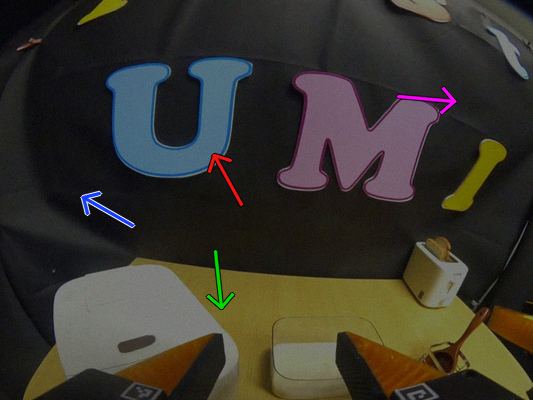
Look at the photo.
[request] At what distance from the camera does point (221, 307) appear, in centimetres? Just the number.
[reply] 53.9
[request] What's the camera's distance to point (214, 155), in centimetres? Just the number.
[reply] 49.8
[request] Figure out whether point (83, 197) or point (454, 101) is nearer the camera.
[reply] point (454, 101)
